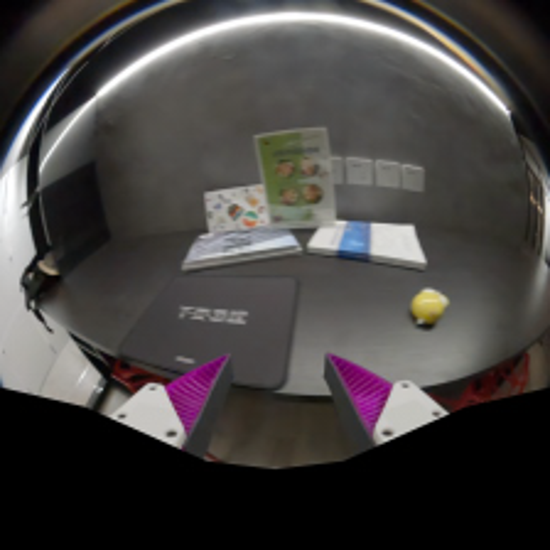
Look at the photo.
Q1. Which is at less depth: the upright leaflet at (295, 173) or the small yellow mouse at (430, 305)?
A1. It's the small yellow mouse.

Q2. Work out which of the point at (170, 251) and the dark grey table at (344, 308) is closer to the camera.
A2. The dark grey table at (344, 308) is nearer the lens.

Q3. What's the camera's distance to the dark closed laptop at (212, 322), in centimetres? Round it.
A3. It's 34 cm away.

